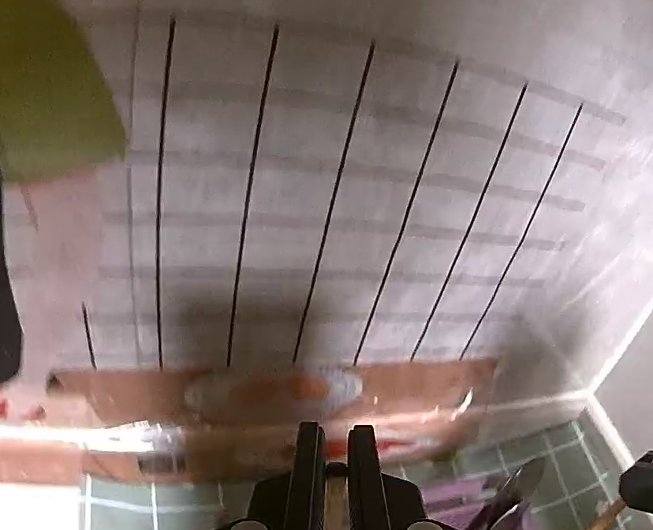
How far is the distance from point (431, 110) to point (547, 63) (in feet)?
0.222

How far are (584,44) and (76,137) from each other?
0.244 m

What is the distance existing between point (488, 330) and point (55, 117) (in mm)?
290

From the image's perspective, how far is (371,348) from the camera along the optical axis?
0.990 feet

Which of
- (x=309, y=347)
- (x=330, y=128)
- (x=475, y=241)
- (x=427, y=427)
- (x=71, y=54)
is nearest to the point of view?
(x=71, y=54)

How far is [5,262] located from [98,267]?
0.051m

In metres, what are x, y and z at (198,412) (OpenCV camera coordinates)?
(-0.085, 0.095, 0.300)

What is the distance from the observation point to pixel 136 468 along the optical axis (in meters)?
0.302

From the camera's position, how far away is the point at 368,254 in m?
0.256

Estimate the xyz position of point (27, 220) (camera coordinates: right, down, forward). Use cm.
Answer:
(-13.9, -2.4, 19.5)

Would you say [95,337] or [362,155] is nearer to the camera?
[362,155]

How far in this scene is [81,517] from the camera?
26.7 cm

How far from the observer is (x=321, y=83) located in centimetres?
19.5

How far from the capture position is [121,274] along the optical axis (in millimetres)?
227

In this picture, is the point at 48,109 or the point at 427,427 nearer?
the point at 48,109

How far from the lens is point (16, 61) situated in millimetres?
153

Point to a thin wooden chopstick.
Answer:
[331, 527]

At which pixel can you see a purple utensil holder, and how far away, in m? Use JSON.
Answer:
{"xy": [457, 499], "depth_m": 0.249}

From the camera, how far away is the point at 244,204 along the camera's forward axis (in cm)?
22.1
